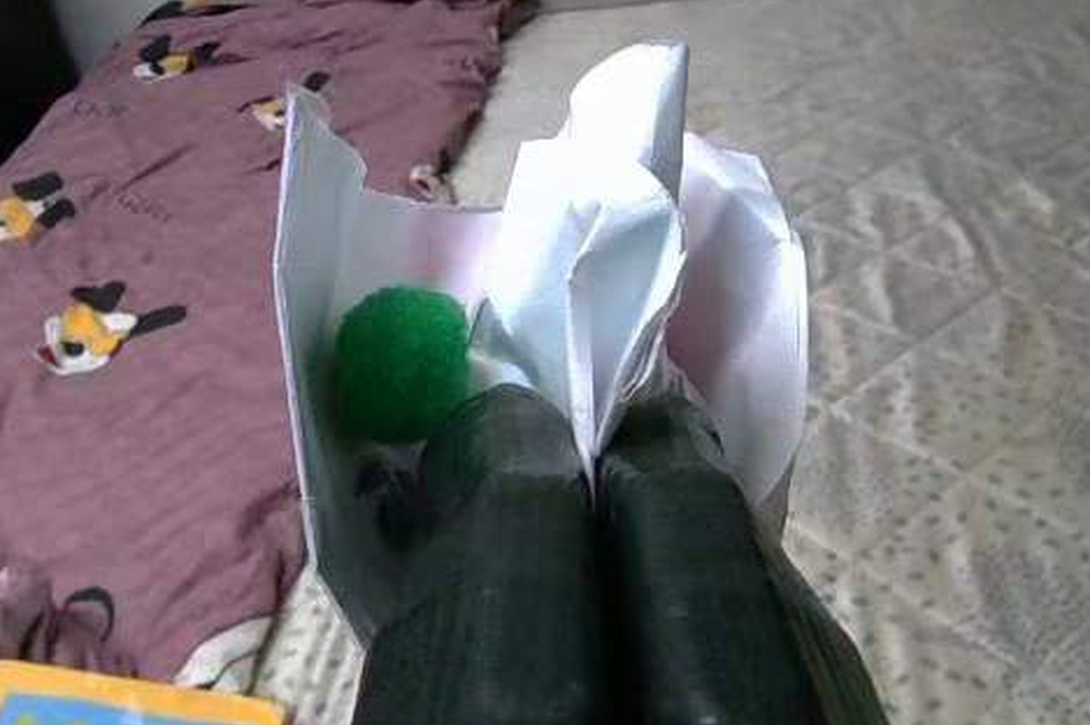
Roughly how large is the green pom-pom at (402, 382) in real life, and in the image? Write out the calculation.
Actual span ≈ 1.6 cm
Endpoints: (402, 289), (402, 442)
Apparent span = 442 - 289 = 153 px
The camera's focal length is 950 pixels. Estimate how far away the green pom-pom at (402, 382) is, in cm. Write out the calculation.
Distance = focal length * actual span / apparent span = 950 * 1.6 / 153 = 9.9 cm
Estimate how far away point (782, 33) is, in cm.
121.0
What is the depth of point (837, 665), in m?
0.064
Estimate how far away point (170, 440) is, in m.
0.703
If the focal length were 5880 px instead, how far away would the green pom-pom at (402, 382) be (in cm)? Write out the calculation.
Distance = focal length * actual span / apparent span = 5880 * 1.6 / 153 = 61.5 cm
